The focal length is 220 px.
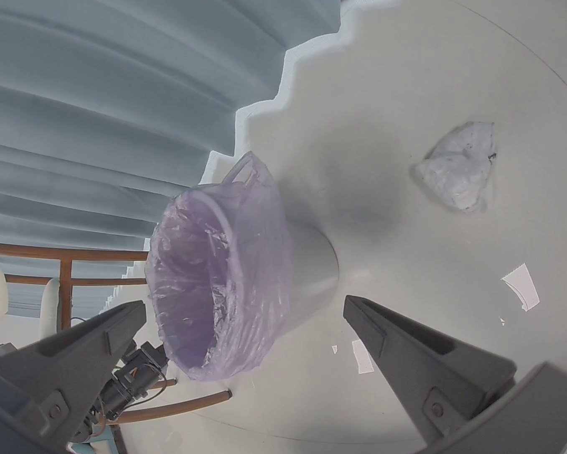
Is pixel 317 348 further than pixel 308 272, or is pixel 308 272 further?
pixel 317 348

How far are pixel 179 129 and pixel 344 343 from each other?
53.2 centimetres

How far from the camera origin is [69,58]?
7.89 inches

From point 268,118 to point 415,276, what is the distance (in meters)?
0.443

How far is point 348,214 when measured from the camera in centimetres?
36.9

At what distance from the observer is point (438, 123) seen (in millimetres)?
268

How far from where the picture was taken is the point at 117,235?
2.477ft

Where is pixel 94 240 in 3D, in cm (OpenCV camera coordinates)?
(-76.9, 8.0, 68.6)

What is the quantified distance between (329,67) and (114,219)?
83.4 cm

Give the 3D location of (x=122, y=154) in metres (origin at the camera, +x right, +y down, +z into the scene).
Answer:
(-0.408, -0.178, 0.434)

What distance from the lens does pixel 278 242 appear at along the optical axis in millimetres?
215

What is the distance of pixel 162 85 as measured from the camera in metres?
0.359

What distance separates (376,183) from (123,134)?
57.2cm

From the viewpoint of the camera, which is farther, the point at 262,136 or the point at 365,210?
the point at 262,136

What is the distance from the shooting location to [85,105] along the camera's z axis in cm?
25.3

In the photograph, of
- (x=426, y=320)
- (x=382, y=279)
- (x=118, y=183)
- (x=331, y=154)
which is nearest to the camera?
(x=426, y=320)

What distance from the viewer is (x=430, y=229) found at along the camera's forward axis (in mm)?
281

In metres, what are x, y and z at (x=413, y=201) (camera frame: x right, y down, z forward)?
(0.194, -0.033, 0.299)

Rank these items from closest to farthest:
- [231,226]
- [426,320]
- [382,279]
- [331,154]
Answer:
1. [231,226]
2. [426,320]
3. [382,279]
4. [331,154]

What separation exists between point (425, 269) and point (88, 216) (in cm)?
92.2

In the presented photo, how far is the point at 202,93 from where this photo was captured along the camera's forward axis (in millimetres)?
436

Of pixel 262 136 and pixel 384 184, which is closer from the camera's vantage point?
pixel 384 184

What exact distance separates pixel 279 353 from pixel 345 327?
0.529ft
